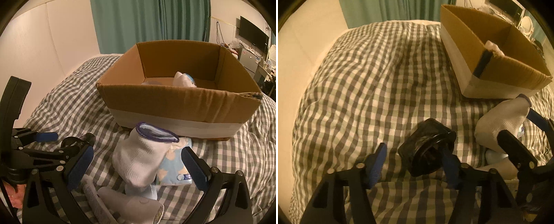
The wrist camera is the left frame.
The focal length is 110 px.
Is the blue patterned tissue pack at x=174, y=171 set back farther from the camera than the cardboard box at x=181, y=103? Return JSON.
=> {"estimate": true}
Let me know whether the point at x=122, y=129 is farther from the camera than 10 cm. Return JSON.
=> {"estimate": true}
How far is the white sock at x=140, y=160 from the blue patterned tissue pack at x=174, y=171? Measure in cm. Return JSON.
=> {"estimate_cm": 5.9}
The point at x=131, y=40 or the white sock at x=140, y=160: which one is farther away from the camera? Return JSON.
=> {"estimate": "point at x=131, y=40"}
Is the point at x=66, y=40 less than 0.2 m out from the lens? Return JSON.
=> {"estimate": false}
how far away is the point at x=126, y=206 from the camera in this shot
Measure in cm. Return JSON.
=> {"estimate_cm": 9.9}
